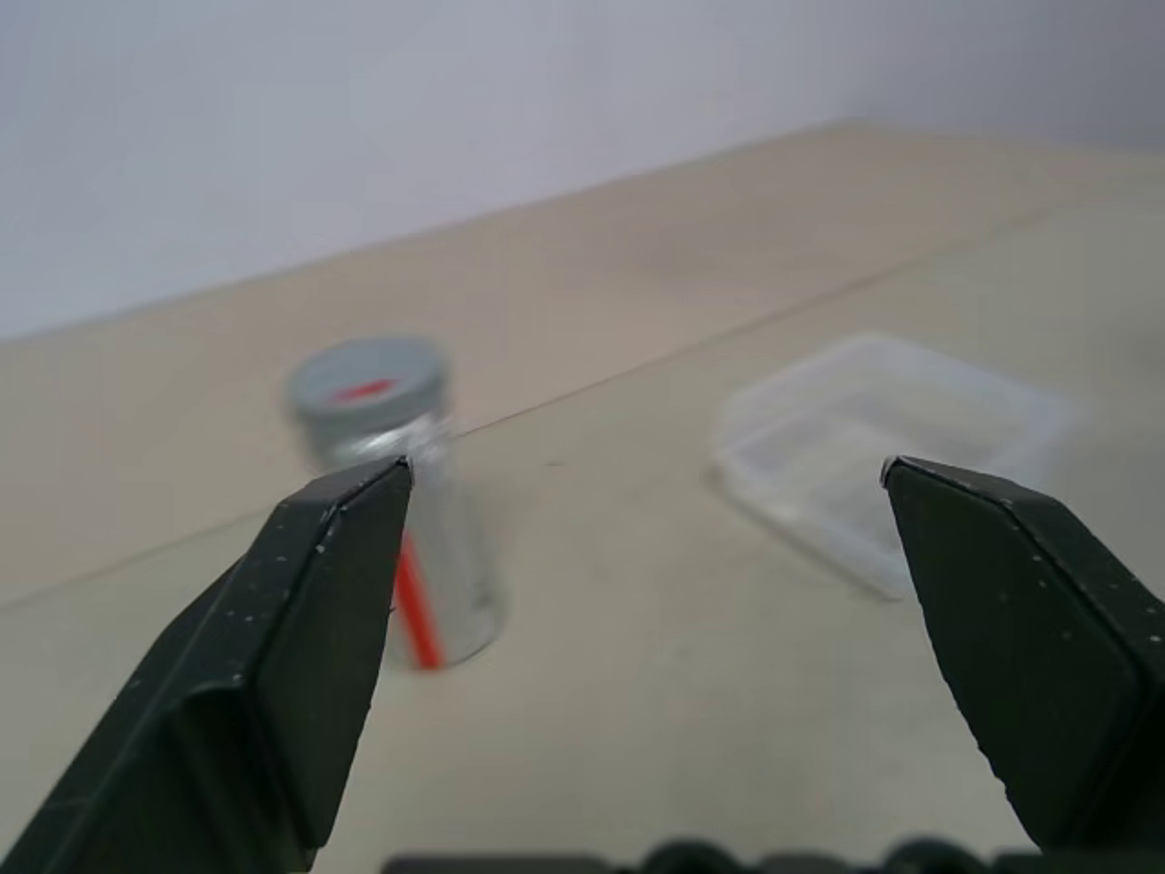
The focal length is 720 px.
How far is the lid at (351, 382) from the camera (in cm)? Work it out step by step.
Physical size ≈ 4.5 cm
Opposite edges: (288, 382), (445, 382)
Size in the image = 445 - 288 = 157 px
Distance from the camera = focal length × physical size / size in the image = 720 × 4.5 / 157 = 20.6 cm
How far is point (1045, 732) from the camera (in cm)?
6.9
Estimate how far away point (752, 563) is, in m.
0.266
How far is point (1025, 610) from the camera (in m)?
0.072
